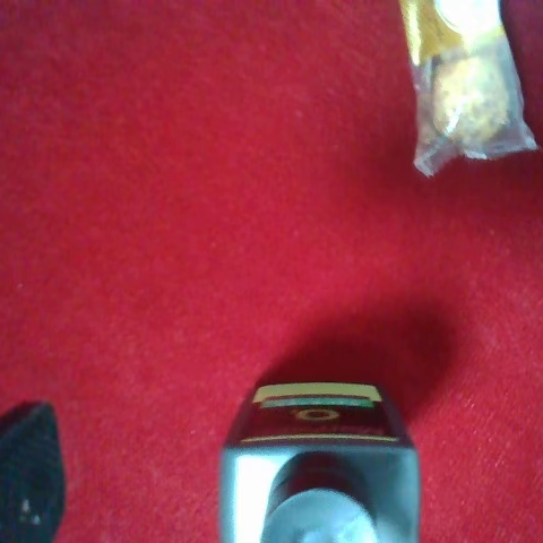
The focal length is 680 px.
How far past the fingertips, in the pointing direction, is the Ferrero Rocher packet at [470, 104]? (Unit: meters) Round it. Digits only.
0.18

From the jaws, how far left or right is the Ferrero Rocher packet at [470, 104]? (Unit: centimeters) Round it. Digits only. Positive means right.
6

